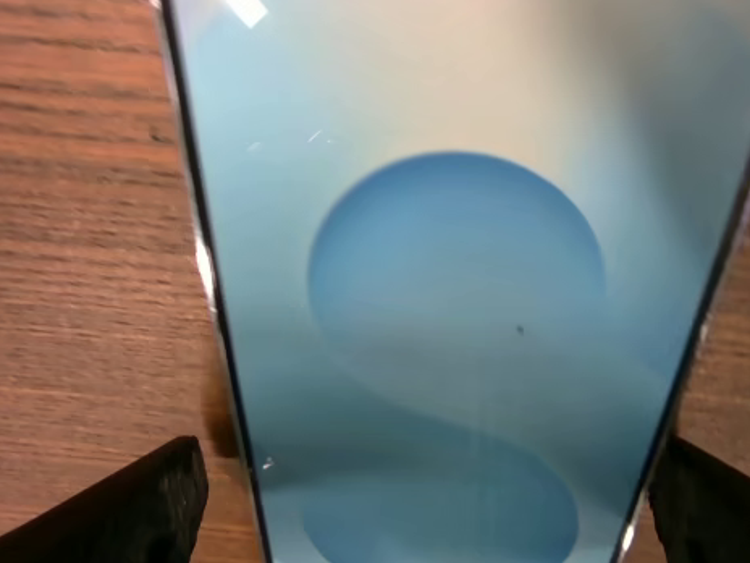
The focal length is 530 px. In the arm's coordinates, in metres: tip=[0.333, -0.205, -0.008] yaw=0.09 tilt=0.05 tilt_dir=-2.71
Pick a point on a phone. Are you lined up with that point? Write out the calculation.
Phone: at (477, 154)
Where the gripper would land: (428, 463)
Offset right in the picture ≈ 0.006 m
Offset up in the picture ≈ 0.057 m
Picture right, in the arm's axes = (cos(yaw), sin(yaw)) = (cos(0.09), sin(0.09)) = (0.996, 0.090)
Picture up, in the arm's axes = (-sin(yaw), cos(yaw)) = (-0.090, 0.996)
Move = offset right × picture right + offset up × picture up = 0.006 × (0.996, 0.090) + 0.057 × (-0.090, 0.996) = (0.001, 0.057) m
Goal = tip + move = (0.333, -0.205) + (0.001, 0.057) = (0.334, -0.148) m
Distance to move = √(0.001² + 0.057²) = 0.057 m
Lined up (within 0.02 m)? 0.057 ≥ 0.02, so no
